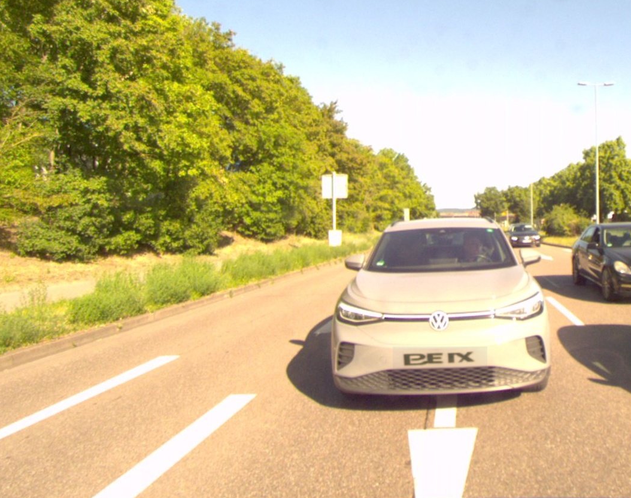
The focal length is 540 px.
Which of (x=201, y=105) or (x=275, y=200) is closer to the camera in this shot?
(x=201, y=105)

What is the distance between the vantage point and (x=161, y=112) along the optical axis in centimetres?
1632

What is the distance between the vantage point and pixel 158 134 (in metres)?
17.1

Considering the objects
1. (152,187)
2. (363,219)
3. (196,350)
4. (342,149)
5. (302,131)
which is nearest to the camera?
(196,350)

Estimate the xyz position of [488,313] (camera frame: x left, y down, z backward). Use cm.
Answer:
(-140, 53, -419)

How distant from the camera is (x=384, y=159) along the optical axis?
7561 cm

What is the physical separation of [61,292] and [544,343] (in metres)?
12.6

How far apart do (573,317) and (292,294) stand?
776cm

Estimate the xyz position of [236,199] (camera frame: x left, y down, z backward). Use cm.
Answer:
(282, -203, -2350)

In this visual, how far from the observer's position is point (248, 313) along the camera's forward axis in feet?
38.5

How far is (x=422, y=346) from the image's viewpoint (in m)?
4.08

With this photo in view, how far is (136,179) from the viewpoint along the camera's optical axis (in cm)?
1893

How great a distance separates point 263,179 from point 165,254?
363 inches

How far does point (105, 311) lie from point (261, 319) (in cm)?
265

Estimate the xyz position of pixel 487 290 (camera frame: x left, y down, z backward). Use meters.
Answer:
(-1.59, 0.39, -4.81)

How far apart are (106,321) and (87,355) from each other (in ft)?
2.86

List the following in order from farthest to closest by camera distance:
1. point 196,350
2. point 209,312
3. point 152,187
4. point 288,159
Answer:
point 288,159, point 152,187, point 209,312, point 196,350

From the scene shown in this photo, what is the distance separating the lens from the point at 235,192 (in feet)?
78.2

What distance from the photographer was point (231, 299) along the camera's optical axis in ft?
44.9

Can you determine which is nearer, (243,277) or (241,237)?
(243,277)

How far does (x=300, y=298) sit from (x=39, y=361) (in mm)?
6322

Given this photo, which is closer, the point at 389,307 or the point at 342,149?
the point at 389,307

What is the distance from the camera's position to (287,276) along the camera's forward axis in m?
18.0
